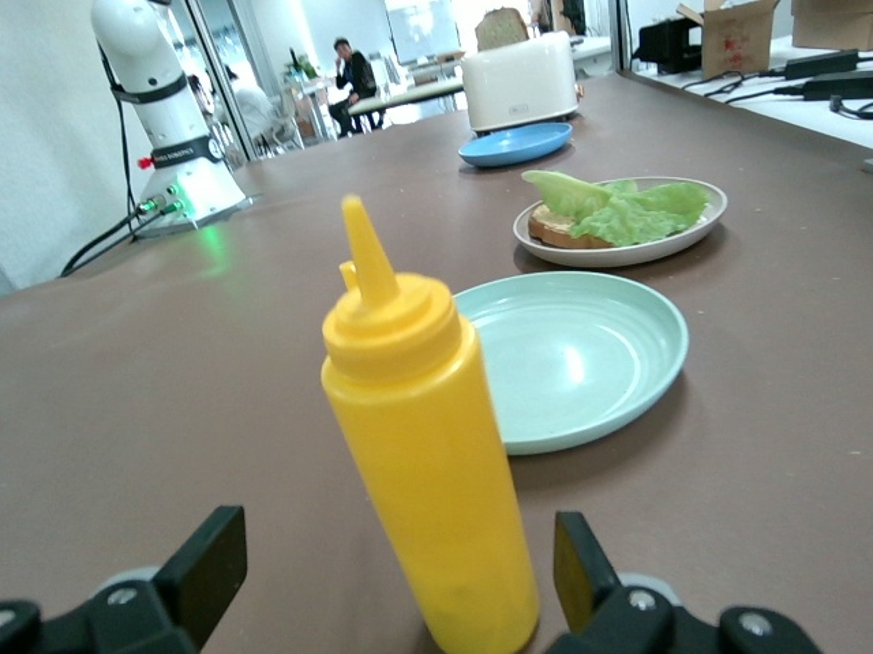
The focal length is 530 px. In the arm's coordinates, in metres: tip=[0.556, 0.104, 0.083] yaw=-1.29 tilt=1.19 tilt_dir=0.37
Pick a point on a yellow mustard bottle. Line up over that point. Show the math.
Yellow mustard bottle: at (404, 384)
Spot straight below the gripper: (405, 521)
Error right in the picture ≈ 0.015 m
Error up in the picture ≈ -0.004 m
Picture right, in the arm's axes = (cos(yaw), sin(yaw)) = (cos(-1.29), sin(-1.29)) = (0.277, -0.961)
Picture up, in the arm's axes = (-sin(yaw), cos(yaw)) = (0.961, 0.277)
Move = error right · picture right + error up · picture up = 0.015 · (0.277, -0.961) + (-0.004) · (0.961, 0.277) = (0.000, -0.016) m
New position = tip + move = (0.556, 0.104) + (0.000, -0.016) = (0.556, 0.088) m
Length of the move = √(0.000² + (-0.016)²) = 0.016 m
Lined up before the move (within 0.02 m)? 0.016 < 0.02, so yes
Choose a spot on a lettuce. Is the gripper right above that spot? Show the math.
Lettuce: at (622, 214)
Spot straight below the gripper: (405, 521)
Error right in the picture ≈ 0.172 m
Error up in the picture ≈ 0.341 m
Picture right, in the arm's axes = (cos(yaw), sin(yaw)) = (cos(-1.29), sin(-1.29)) = (0.277, -0.961)
Picture up, in the arm's axes = (-sin(yaw), cos(yaw)) = (0.961, 0.277)
Move = error right · picture right + error up · picture up = 0.172 · (0.277, -0.961) + 0.341 · (0.961, 0.277) = (0.375, -0.071) m
New position = tip + move = (0.556, 0.104) + (0.375, -0.071) = (0.931, 0.033) m
Length of the move = √(0.375² + (-0.071)²) = 0.382 m
Lined up (within 0.02 m)? 0.382 ≥ 0.02, so no
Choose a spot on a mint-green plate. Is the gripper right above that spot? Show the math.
Mint-green plate: at (587, 348)
Spot straight below the gripper: (405, 521)
Error right in the picture ≈ 0.099 m
Error up in the picture ≈ 0.192 m
Picture right, in the arm's axes = (cos(yaw), sin(yaw)) = (cos(-1.29), sin(-1.29)) = (0.277, -0.961)
Picture up, in the arm's axes = (-sin(yaw), cos(yaw)) = (0.961, 0.277)
Move = error right · picture right + error up · picture up = 0.099 · (0.277, -0.961) + 0.192 · (0.961, 0.277) = (0.212, -0.042) m
New position = tip + move = (0.556, 0.104) + (0.212, -0.042) = (0.768, 0.062) m
Length of the move = √(0.212² + (-0.042)²) = 0.216 m
Lined up (within 0.02 m)? 0.216 ≥ 0.02, so no
